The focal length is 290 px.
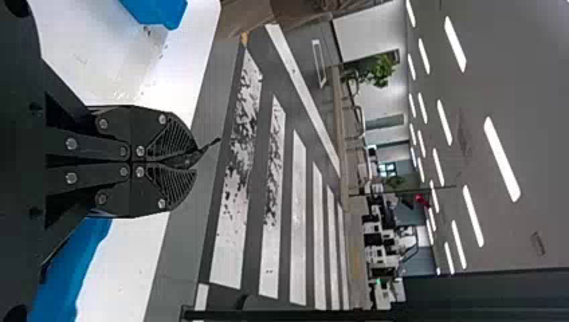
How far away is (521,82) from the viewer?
3.237 meters

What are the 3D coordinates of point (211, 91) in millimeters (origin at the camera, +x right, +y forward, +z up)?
(-600, 2249, 524)

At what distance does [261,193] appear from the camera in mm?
2787

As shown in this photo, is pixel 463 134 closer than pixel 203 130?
No

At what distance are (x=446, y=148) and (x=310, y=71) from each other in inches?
158.01

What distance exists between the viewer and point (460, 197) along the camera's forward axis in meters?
6.622

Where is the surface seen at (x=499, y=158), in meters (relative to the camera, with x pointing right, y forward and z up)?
(2.967, 4.067, 0.009)

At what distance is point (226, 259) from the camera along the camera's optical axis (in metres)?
2.087

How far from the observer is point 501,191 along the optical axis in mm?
4291

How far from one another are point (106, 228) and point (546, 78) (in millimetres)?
3720

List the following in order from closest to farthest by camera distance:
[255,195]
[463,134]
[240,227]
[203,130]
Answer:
[203,130] < [240,227] < [255,195] < [463,134]

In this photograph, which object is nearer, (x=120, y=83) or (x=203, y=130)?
(x=120, y=83)

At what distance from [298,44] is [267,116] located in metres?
2.583

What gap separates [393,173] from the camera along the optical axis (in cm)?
1202.7

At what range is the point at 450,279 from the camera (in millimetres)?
1335

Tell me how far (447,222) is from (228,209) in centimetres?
813.0

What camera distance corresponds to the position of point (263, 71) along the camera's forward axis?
3.383m

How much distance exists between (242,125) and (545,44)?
293.3 centimetres

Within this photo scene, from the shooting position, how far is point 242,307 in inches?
84.71

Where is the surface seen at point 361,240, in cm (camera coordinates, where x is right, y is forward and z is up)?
(186.7, 748.4, -209.1)

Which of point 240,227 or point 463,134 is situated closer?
point 240,227

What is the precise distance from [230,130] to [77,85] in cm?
198.8

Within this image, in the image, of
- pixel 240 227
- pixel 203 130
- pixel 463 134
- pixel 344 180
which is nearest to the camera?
pixel 203 130
